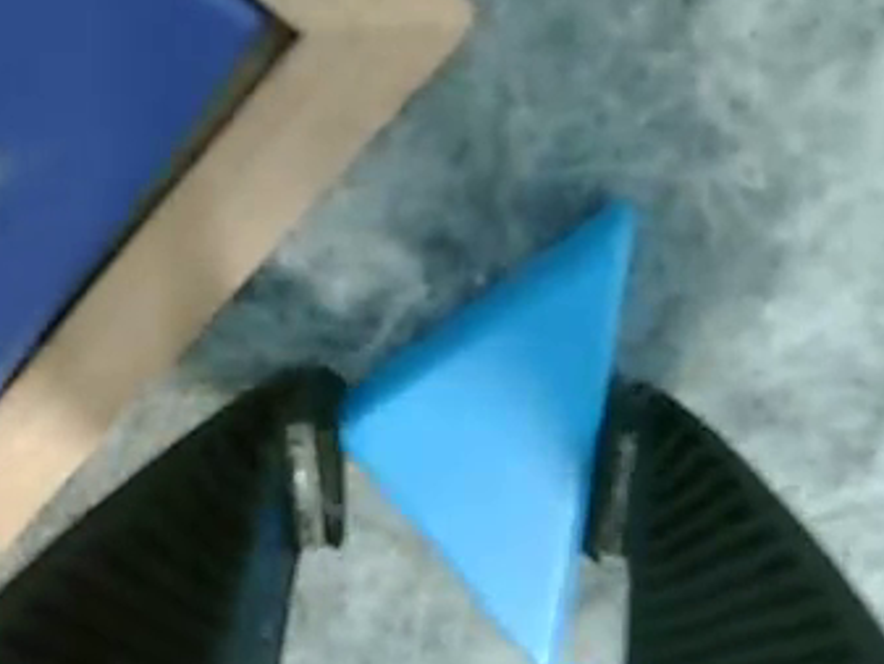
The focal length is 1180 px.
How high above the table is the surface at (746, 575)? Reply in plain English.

Relative to the table, the height of the surface at (746, 575) is 2.9 cm.

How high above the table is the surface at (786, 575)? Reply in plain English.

Measured up from the table, the surface at (786, 575) is at 2.9 cm.

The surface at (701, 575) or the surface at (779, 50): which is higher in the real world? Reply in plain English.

The one that's higher is the surface at (701, 575).

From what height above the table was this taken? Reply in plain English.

The lens's height over the table is 10.2 cm.

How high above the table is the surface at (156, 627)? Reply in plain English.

Relative to the table, the height of the surface at (156, 627) is 3.5 cm.

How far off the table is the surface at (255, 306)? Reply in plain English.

Measured up from the table, the surface at (255, 306) is at 0.0 cm.

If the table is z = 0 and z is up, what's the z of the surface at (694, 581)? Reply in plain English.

Measured up from the table, the surface at (694, 581) is at 2.9 cm.

